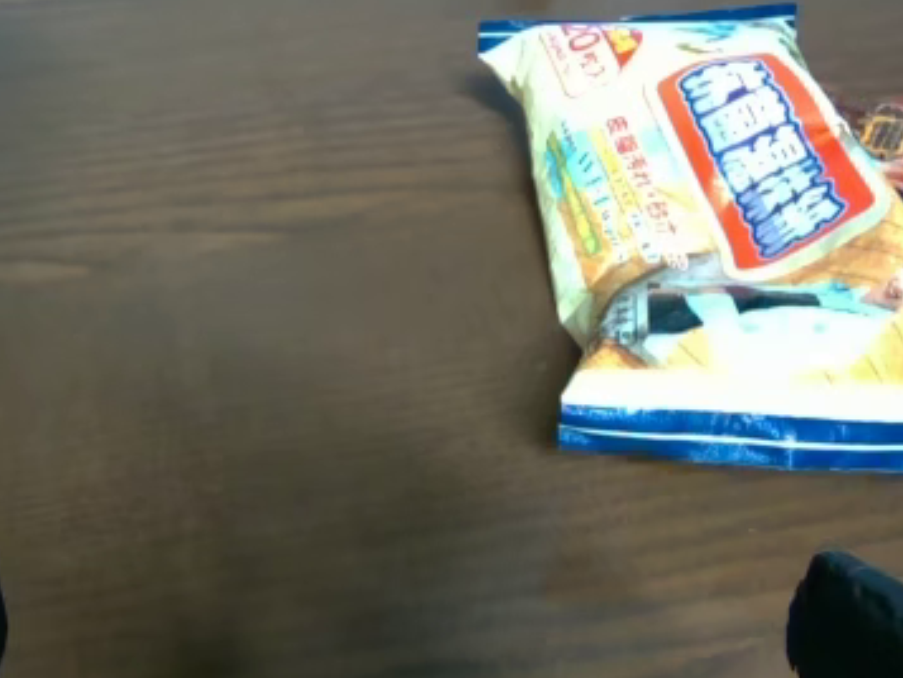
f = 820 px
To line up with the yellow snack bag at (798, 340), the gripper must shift right.
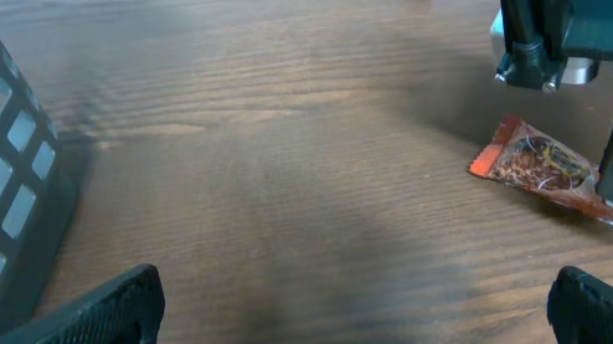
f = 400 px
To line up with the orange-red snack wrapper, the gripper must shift right.
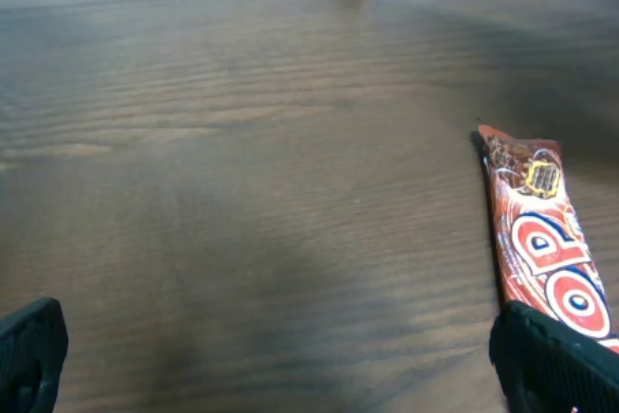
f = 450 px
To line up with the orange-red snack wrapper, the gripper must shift right.
